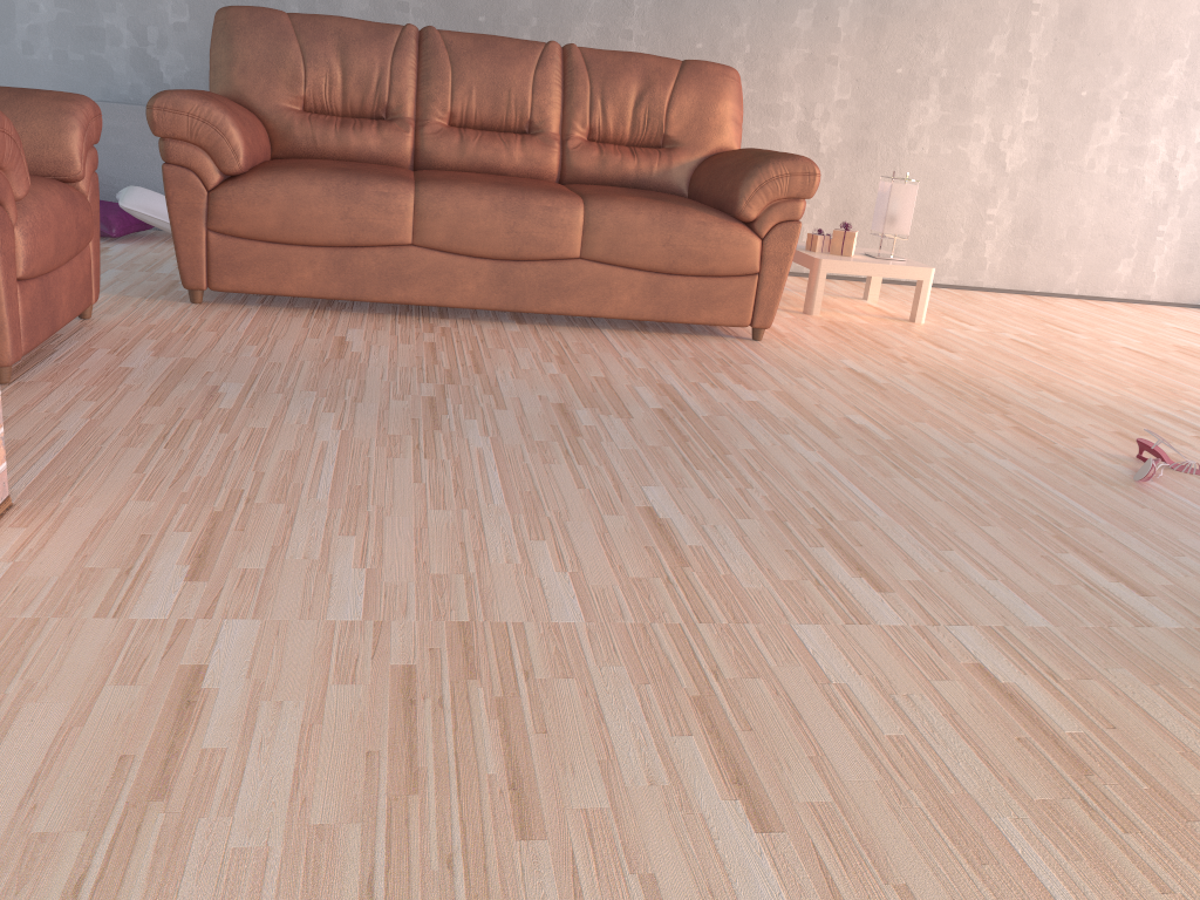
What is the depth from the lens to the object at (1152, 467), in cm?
260.4
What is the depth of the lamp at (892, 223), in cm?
455.3
